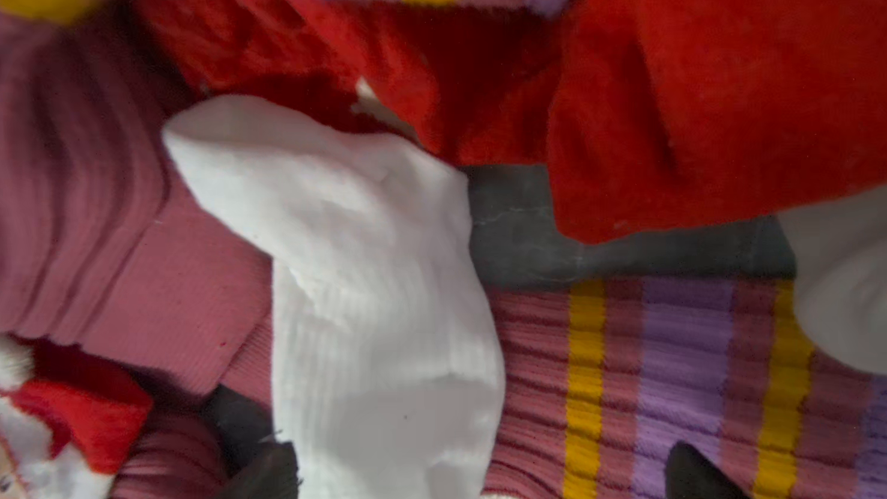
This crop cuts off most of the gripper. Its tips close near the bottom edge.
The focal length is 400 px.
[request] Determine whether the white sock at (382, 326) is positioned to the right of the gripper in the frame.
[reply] no
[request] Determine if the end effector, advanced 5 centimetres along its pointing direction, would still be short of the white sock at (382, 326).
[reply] no
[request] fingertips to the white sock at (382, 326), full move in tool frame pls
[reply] left by 2.5 centimetres, up by 2.2 centimetres and forward by 2.3 centimetres
